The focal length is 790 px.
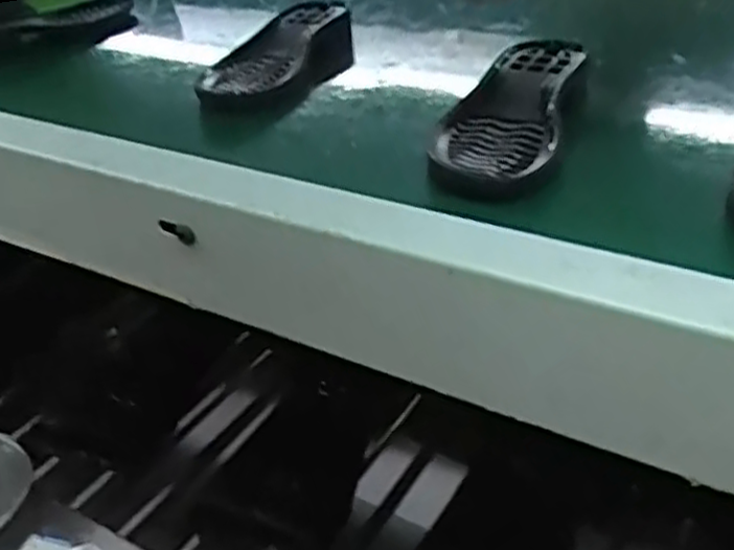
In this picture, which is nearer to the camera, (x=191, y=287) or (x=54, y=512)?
(x=191, y=287)

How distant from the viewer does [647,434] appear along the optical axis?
13.32 inches

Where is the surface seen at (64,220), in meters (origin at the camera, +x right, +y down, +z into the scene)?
(-0.213, -0.039, 0.553)

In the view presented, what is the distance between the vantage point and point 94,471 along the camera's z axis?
0.78m

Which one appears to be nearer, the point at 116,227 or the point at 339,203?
the point at 339,203

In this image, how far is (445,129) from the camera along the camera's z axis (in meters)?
0.49

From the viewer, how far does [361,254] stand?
0.38 meters

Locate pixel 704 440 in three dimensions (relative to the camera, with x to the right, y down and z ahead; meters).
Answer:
(0.140, 0.069, 0.327)

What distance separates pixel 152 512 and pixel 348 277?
425mm

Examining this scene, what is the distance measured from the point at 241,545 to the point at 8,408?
39.8 cm

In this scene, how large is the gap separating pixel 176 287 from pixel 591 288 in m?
0.27

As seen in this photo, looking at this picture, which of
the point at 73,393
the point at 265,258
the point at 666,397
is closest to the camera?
the point at 666,397

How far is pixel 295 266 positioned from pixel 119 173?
0.406 feet

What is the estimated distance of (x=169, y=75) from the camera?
2.267 feet

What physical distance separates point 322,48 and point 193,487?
40.4 centimetres

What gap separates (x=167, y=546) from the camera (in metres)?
0.69

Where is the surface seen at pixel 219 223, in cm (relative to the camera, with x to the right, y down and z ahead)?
(-8.2, -2.9, 43.5)

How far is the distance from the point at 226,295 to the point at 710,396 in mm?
271

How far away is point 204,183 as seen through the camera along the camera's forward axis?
1.606ft

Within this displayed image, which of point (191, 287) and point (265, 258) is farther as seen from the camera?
point (191, 287)

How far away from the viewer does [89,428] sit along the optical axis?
0.77 m

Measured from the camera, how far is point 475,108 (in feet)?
1.73

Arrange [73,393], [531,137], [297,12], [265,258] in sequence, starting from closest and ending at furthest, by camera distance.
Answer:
[265,258] < [531,137] < [297,12] < [73,393]
